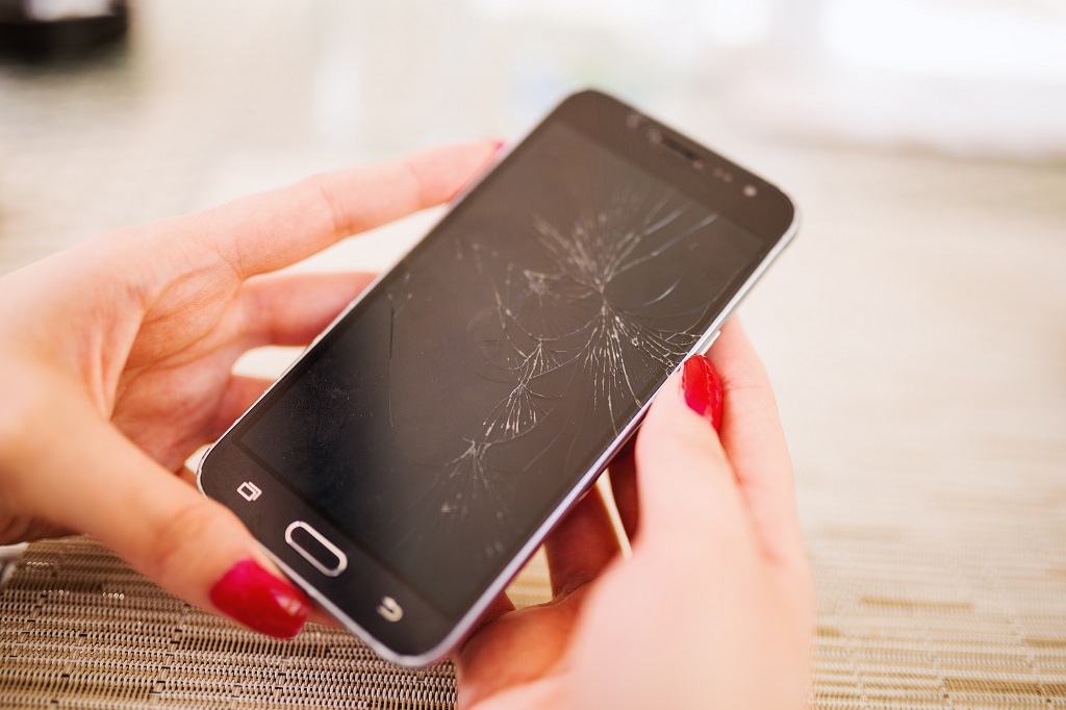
(1) Depth to the black smartphone at [492, 372], please.
Solution: About 20 cm from the camera.
(2) What would you say the width of the black smartphone at [492, 372] is?
Solution: roughly 6 cm
